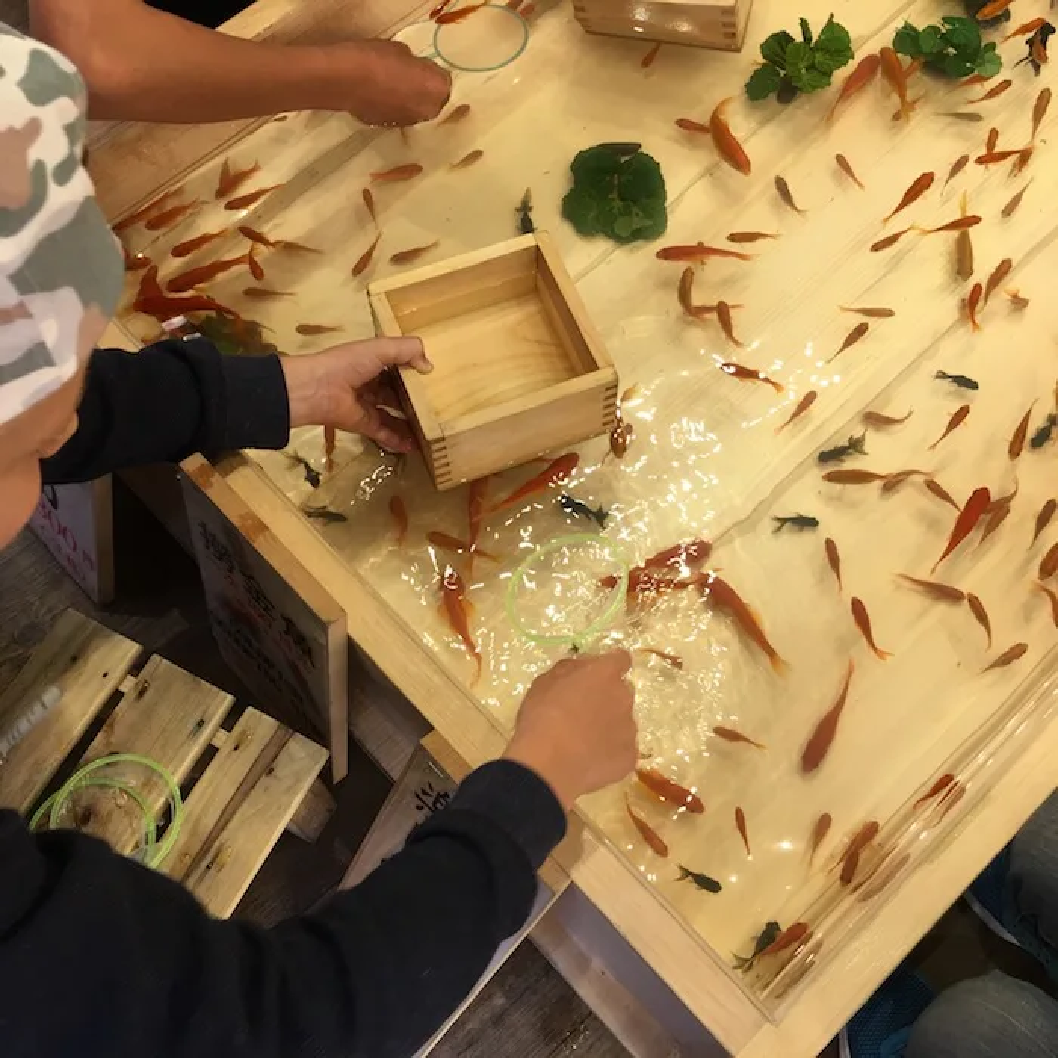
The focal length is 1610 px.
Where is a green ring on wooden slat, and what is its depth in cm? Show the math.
Position in the image: (118, 783)
Edges: (62, 785), (183, 818)
Size in the image = sqrt((183 - 62)**2 + (818 - 785)**2) = 125 px
True size ~ 9.4 cm
Distance = focal length * true size / size in the image = 1610 * 9.4 / 125 = 121.1 cm
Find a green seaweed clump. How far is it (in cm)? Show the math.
Position in the image: (617, 194)
Edges: (570, 165), (665, 225)
Size in the image = sqrt((665 - 570)**2 + (225 - 165)**2) = 112 px
True size ~ 10.0 cm
Distance = focal length * true size / size in the image = 1610 * 10.0 / 112 = 143.8 cm
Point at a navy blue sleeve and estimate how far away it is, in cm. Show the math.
Position in the image: (171, 408)
Edges: (44, 460), (283, 384)
Size in the image = sqrt((283 - 44)**2 + (460 - 384)**2) = 251 px
True size ~ 18.1 cm
Distance = focal length * true size / size in the image = 1610 * 18.1 / 251 = 116.1 cm
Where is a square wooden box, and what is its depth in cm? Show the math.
Position in the image: (498, 358)
Edges: (455, 259), (537, 455)
Size in the image = sqrt((537 - 455)**2 + (455 - 259)**2) = 212 px
True size ~ 16.9 cm
Distance = focal length * true size / size in the image = 1610 * 16.9 / 212 = 128.3 cm
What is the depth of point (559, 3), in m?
1.55
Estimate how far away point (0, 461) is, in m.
0.89
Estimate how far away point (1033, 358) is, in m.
1.40
